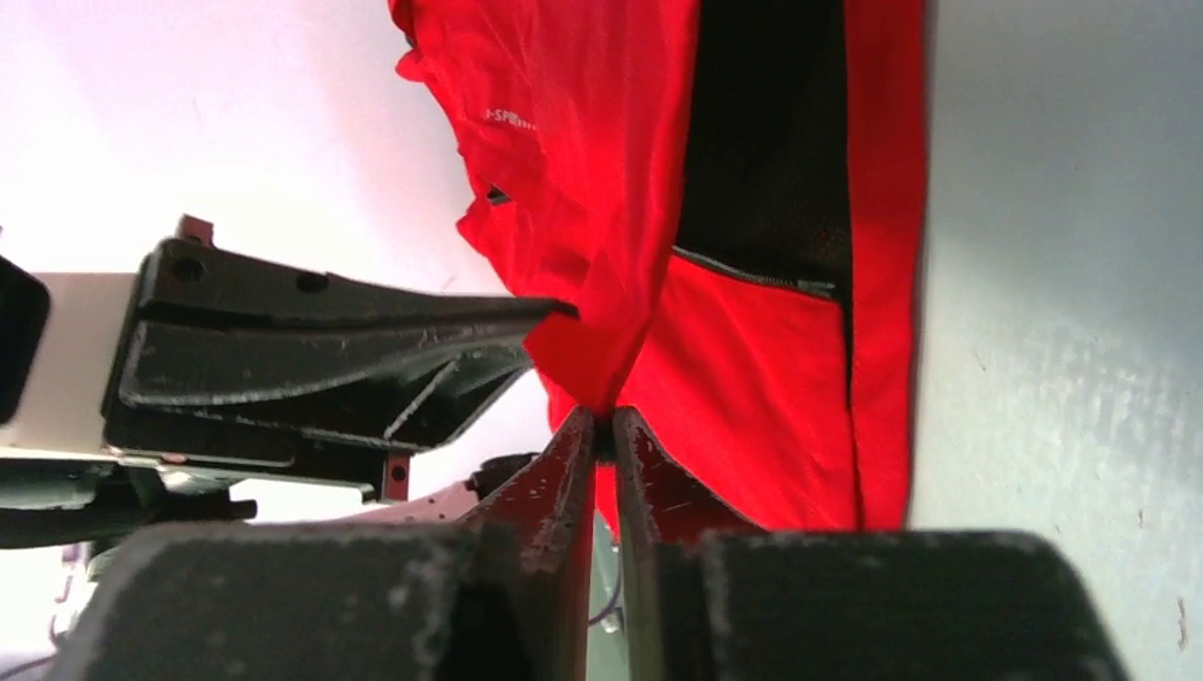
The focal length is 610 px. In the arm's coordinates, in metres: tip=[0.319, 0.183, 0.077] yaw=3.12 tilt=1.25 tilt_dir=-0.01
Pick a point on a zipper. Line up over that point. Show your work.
Zipper: pixel (820, 290)
Spot straight below the gripper: (840, 345)
Gap right in the picture: about -0.013 m
Gap up in the picture: about 0.009 m
Picture right, in the arm's axes = (cos(yaw), sin(yaw)) = (cos(3.12), sin(3.12)) = (-1.000, 0.022)
Picture up, in the arm's axes = (-sin(yaw), cos(yaw)) = (-0.022, -1.000)
Move = gap right * picture right + gap up * picture up = -0.013 * (-1.000, 0.022) + 0.009 * (-0.022, -1.000) = (0.013, -0.009) m
Target = tip + move = (0.319, 0.183) + (0.013, -0.009) = (0.332, 0.174) m
Distance to move = sqrt(0.013^2 + (-0.009)^2) = 0.016 m
Lined up to begin with (within 0.02 m)? 0.016 < 0.02, so yes
